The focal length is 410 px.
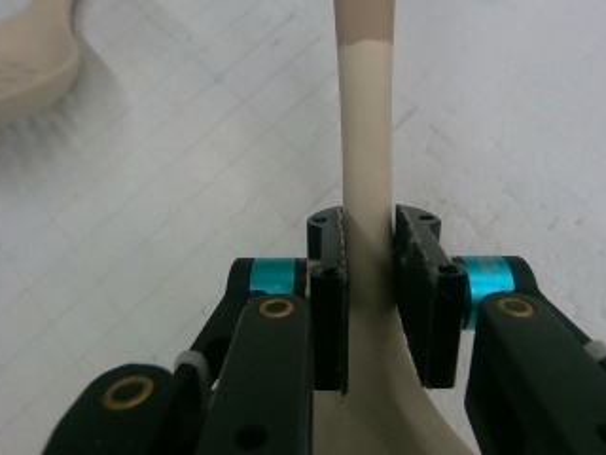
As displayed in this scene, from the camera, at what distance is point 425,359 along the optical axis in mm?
78

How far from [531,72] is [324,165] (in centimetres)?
9.5

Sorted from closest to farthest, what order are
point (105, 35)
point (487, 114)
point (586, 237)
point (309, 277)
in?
point (309, 277)
point (586, 237)
point (487, 114)
point (105, 35)

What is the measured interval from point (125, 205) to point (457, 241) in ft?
0.445

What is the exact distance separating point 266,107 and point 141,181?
0.063 m

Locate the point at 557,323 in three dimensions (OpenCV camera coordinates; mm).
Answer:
(39, 15, 61)

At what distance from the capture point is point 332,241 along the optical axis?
8.6 centimetres

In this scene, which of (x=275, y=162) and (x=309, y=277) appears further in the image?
(x=275, y=162)

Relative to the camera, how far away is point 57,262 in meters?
0.176

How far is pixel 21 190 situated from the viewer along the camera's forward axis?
0.190 metres

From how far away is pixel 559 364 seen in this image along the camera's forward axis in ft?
0.172

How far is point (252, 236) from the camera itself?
164mm

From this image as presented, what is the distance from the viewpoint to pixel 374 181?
0.331 ft

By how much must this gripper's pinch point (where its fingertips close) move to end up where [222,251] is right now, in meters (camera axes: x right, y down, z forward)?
(-0.047, 0.003, 0.052)

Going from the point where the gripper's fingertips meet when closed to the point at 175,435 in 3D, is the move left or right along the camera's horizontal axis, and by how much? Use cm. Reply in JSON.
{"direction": "left", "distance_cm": 3.2}

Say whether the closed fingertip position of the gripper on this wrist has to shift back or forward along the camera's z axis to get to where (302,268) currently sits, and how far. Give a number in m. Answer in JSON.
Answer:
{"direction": "back", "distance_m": 0.030}

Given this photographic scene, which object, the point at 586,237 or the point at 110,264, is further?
the point at 110,264

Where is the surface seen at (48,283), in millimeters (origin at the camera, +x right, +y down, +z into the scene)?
(-103, 23, 173)

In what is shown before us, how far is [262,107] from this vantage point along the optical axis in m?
0.182

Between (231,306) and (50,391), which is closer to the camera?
(231,306)

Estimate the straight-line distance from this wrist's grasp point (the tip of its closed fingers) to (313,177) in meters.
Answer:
0.063

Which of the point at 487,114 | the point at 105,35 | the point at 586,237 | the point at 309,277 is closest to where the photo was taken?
the point at 309,277

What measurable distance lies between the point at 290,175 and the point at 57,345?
0.112 m

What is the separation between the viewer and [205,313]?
0.516 feet

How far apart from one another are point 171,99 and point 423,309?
159 mm

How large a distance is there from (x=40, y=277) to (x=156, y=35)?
0.410ft

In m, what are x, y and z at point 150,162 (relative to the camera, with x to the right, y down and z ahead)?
(-0.066, -0.028, 0.183)
